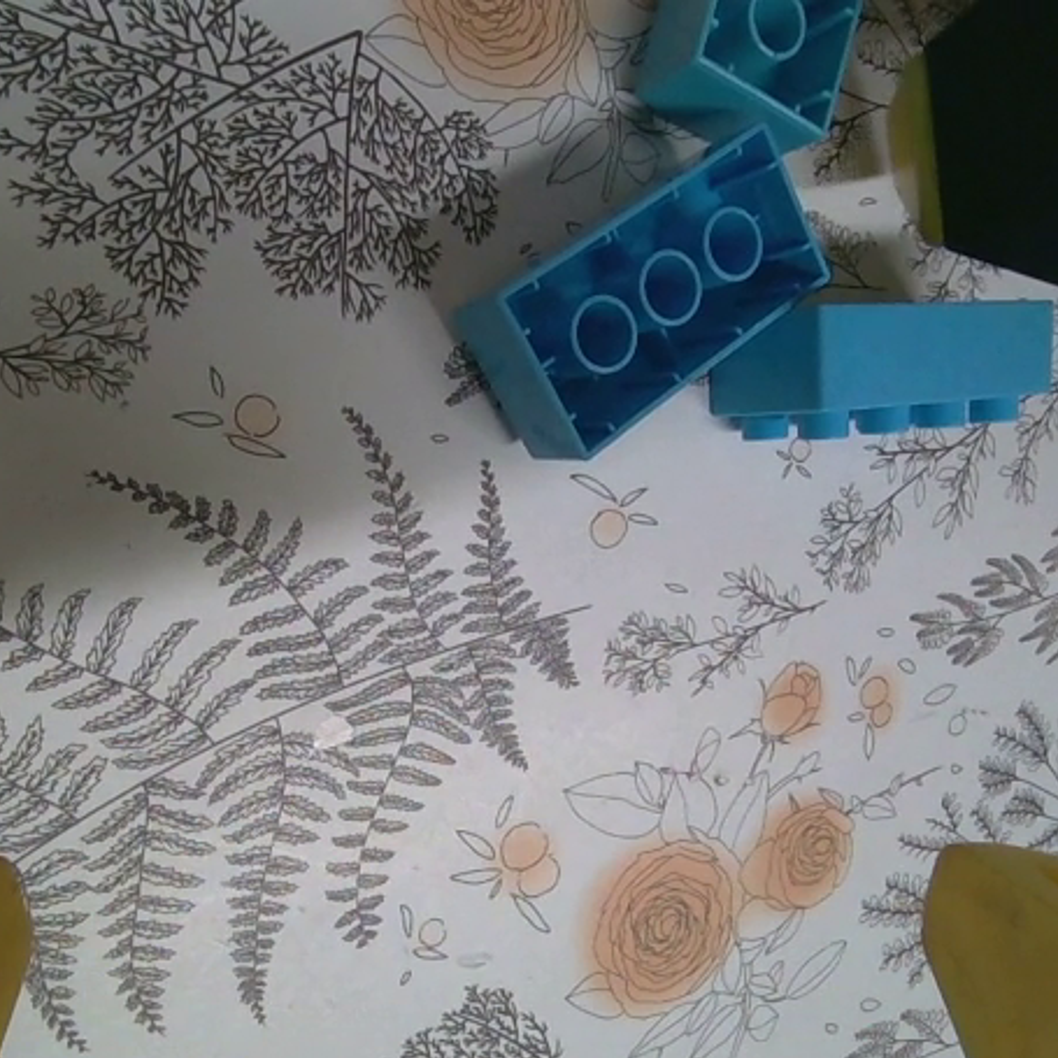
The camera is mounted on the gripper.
The estimate for the length of the light blue lego near x=638, y=308 is 6.6 centimeters.
The camera sees the light blue lego near x=638, y=308 at a depth of 15.7 centimeters.
The estimated width of the light blue lego near x=638, y=308 is 3.1 centimeters.
